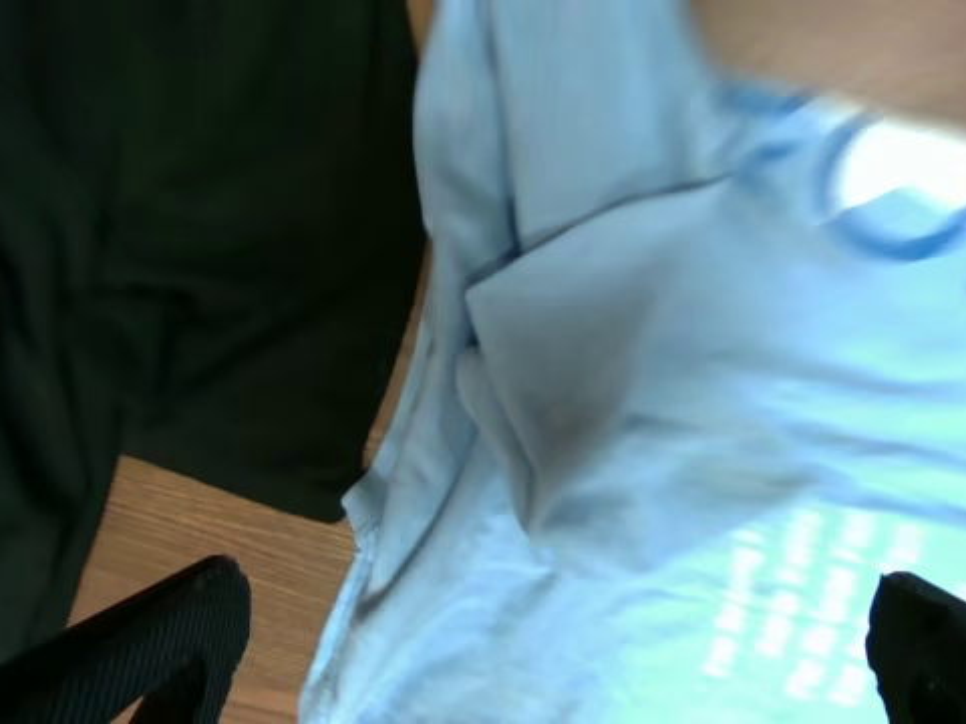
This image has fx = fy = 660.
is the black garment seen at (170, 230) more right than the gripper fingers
no
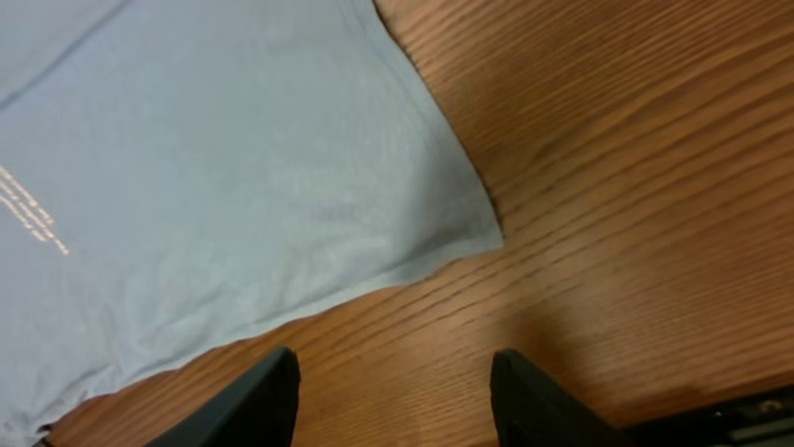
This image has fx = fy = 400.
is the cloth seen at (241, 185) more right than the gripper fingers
no
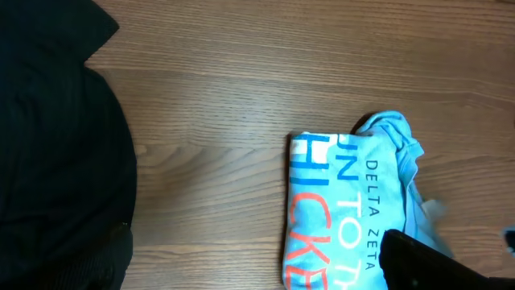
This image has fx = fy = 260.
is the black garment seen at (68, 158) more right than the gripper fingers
no
